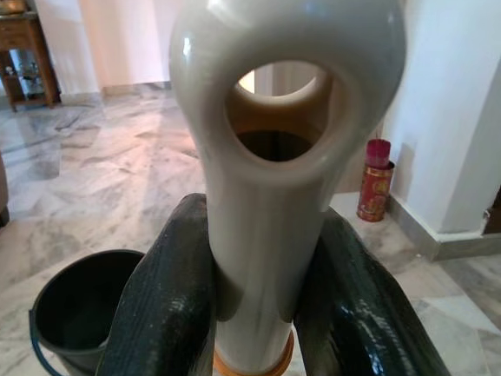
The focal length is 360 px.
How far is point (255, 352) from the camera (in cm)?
8.9
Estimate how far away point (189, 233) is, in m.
0.071
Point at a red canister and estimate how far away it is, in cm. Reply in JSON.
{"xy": [375, 179], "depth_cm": 121.6}
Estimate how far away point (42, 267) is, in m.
1.182
